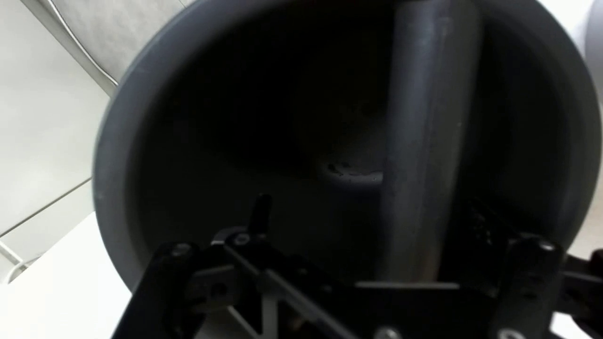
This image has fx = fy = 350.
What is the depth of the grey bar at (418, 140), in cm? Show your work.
Physical size: about 2.5 cm
Edges: (387, 138), (463, 144)
Apparent size = sqrt((463 - 387)^2 + (144 - 138)^2) = 76 px
Depth = focal length * physical size / apparent size = 350 * 2.5 / 76 = 11.5 cm
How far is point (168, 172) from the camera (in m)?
0.133
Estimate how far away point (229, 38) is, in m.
0.103
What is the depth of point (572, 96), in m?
0.109
